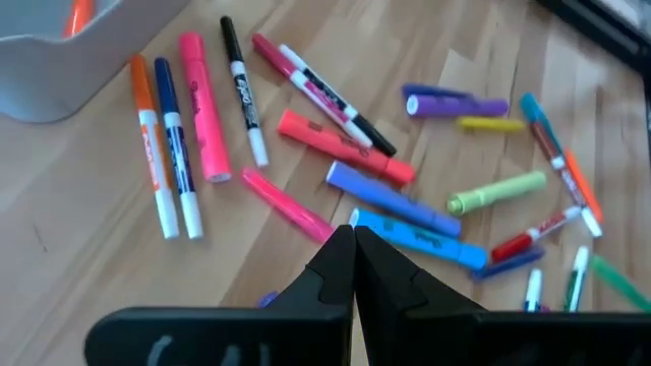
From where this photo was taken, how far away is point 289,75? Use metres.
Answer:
0.279 meters.
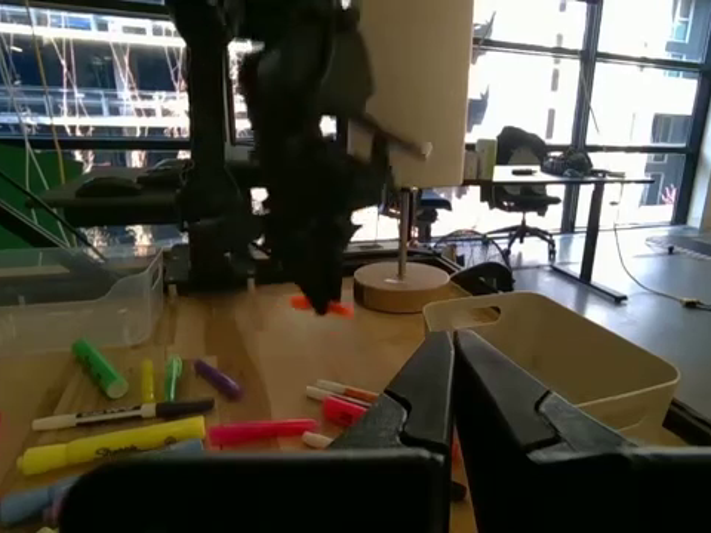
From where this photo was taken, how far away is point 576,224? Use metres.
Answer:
3.738 meters.
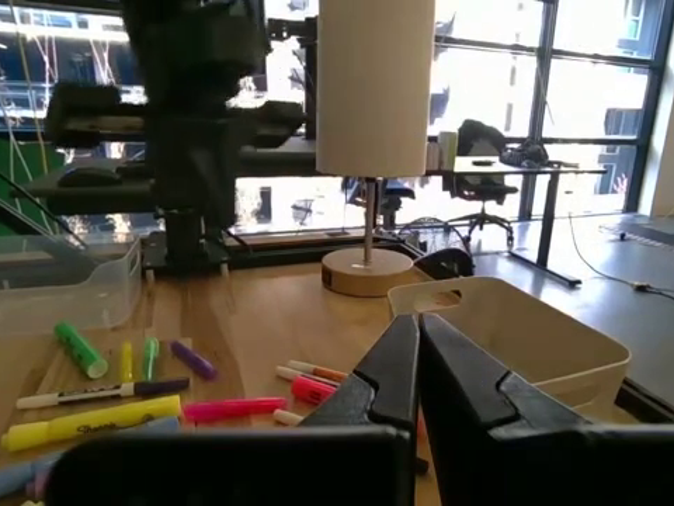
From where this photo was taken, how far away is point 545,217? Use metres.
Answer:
3.137 meters.
